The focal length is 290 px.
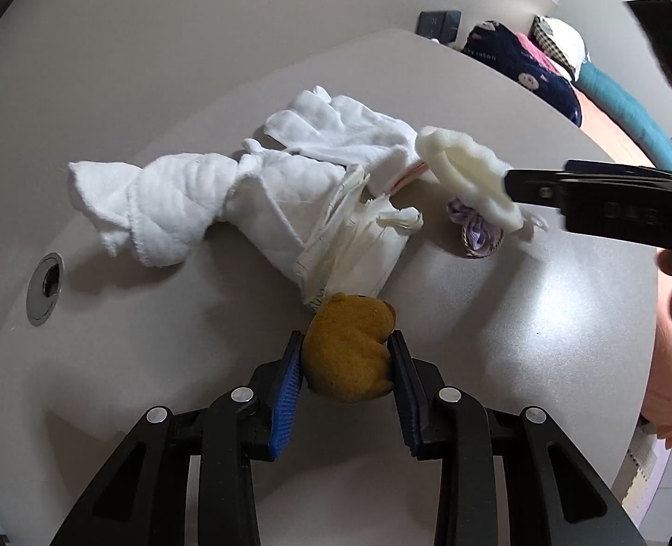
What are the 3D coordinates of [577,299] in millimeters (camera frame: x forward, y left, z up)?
(160, -181, -20)

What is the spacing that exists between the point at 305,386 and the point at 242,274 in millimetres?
72

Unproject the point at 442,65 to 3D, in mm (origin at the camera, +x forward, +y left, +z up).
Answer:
(292, -139, 280)

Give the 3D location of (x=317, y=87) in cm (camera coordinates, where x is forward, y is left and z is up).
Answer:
(21.9, 1.8, 16.6)

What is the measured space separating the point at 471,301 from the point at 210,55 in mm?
300

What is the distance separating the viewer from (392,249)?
147 millimetres

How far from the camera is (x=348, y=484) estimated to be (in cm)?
11.5

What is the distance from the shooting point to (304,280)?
5.15 inches

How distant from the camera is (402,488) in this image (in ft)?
0.375

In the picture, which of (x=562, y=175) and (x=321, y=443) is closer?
(x=562, y=175)

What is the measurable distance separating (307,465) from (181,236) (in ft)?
0.436

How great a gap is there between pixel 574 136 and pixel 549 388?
1.120 ft

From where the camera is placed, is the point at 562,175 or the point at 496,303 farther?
the point at 496,303

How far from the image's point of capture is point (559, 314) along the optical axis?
6.10 inches

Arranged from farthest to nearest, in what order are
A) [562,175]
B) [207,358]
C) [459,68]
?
[459,68], [207,358], [562,175]

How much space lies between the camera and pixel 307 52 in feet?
0.890

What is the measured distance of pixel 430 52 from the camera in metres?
0.310

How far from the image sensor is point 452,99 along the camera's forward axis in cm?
25.1

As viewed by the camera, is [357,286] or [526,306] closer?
[357,286]

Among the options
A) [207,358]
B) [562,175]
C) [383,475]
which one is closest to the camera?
[562,175]

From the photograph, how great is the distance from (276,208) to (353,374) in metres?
0.090

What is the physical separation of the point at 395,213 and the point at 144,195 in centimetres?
13.1

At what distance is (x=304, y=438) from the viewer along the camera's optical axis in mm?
125
